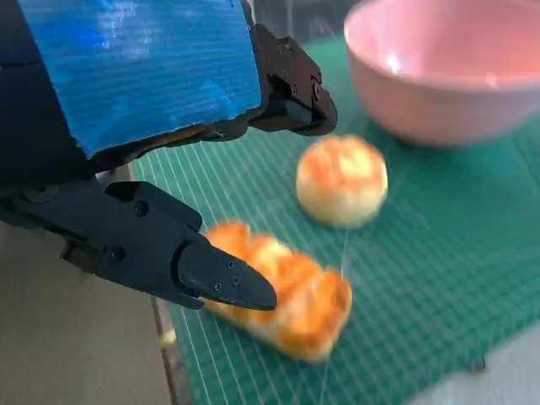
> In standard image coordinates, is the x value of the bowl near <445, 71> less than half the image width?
No
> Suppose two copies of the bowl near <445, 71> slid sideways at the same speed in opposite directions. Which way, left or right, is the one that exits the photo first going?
Right
